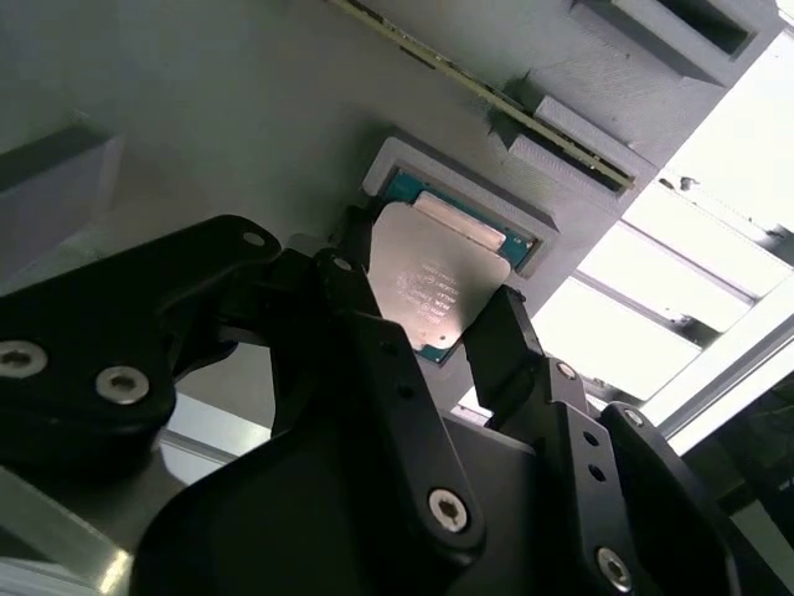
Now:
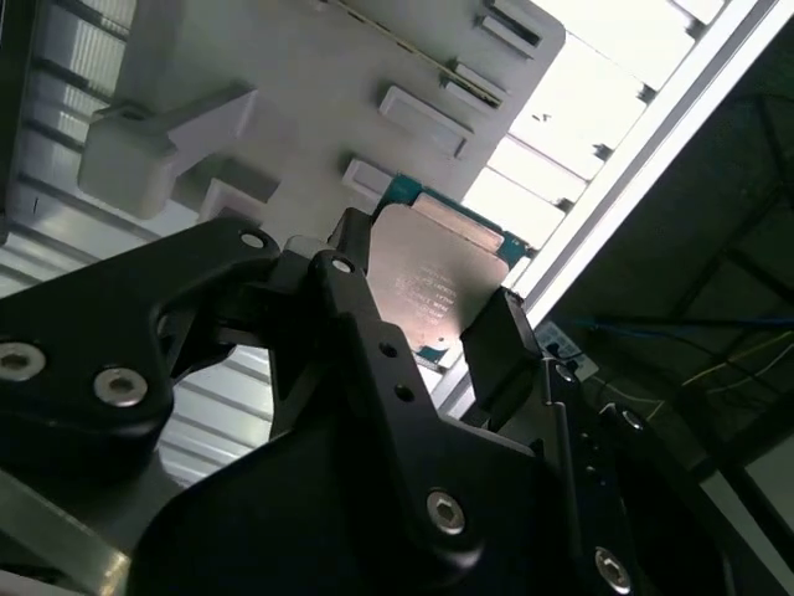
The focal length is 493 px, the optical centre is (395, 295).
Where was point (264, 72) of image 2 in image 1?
[132, 108]
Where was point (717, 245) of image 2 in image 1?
hidden
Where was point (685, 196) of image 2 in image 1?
hidden
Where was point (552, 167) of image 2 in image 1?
[691, 275]
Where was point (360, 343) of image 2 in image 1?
on the gripper
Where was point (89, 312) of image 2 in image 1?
on the gripper
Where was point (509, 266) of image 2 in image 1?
moved
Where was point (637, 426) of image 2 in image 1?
on the gripper
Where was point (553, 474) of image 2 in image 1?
on the gripper
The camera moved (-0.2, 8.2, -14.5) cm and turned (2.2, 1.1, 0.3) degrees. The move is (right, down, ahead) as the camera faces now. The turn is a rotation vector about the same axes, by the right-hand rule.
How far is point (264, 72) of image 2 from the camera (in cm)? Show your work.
Same point in image 1: (132, 108)
Lens distortion: small
Without the rotation = (132, 108) rotated by (-2.2, -1.1, -0.3) degrees = (122, 129)
Disparity in x = 122 - 264 = -142 px
Pixels from centre = 122 - 395 = -273 px
Depth = (focal length · move right - pixels from centre · move ahead) / disparity = (493 · (-0.2) - (-273) · (-14.5)) / (-142) = (-98.6 - 3958.5) / (-142) = -4057.1 / (-142) = 28.6 cm
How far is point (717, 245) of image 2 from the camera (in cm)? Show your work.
Same point in image 1: hidden, so can't triangulate
Depth ≈ 119.7 cm
